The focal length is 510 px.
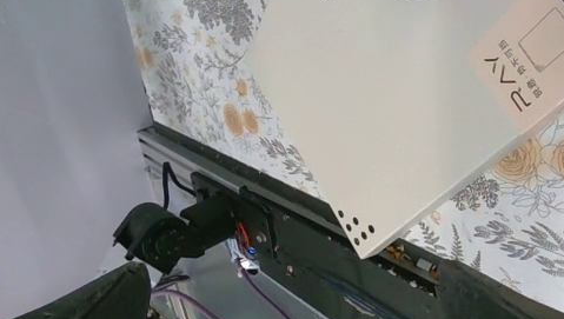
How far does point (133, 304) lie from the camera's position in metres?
0.13

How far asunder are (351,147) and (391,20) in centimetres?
11.6

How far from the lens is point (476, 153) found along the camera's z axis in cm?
32.5

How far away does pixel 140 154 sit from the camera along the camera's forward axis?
94.1cm

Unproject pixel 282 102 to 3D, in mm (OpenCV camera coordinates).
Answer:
(0, -54, 507)

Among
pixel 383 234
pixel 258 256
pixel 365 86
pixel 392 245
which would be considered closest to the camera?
pixel 365 86

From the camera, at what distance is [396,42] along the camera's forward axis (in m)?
0.36

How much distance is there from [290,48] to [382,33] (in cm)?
11.9

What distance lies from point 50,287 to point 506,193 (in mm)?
822

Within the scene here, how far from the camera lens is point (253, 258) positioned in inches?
27.69

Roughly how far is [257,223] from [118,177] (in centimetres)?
39.0

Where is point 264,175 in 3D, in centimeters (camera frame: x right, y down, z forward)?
(-2.1, 2.1, 61.2)

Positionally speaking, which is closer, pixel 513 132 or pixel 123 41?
pixel 513 132

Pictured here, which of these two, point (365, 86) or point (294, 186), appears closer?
point (365, 86)

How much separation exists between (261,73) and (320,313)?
295 millimetres

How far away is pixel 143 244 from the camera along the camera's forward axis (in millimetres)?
604

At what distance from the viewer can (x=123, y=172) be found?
92.9cm

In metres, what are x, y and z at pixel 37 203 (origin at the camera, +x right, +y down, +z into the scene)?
(-0.407, 0.073, 0.851)

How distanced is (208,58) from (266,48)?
0.429 feet

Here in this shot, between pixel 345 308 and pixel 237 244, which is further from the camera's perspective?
pixel 237 244

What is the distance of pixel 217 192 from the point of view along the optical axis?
703 mm

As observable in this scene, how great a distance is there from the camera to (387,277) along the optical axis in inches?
18.78

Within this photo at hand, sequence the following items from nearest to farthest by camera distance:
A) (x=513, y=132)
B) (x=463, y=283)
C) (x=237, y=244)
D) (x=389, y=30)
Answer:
(x=463, y=283)
(x=513, y=132)
(x=389, y=30)
(x=237, y=244)
